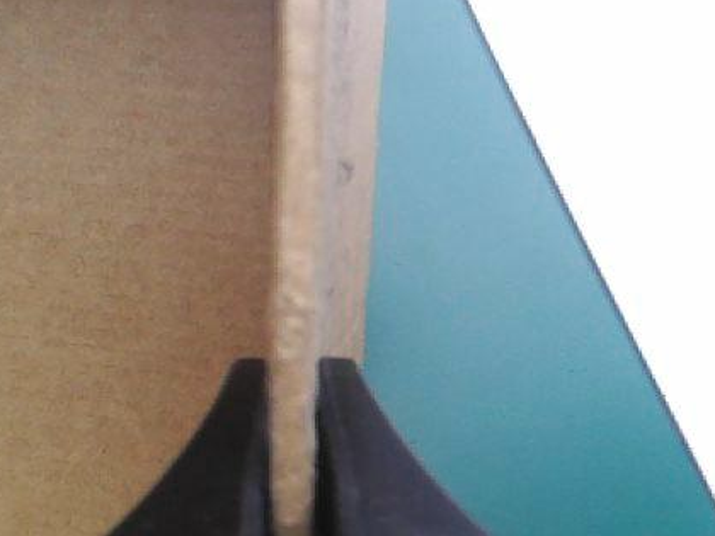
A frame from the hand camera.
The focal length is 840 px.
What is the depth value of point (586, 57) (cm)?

28.1

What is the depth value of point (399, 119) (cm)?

27.5

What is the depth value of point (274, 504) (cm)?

9.9

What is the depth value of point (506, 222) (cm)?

28.1

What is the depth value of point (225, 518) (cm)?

8.0

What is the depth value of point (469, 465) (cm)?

28.3

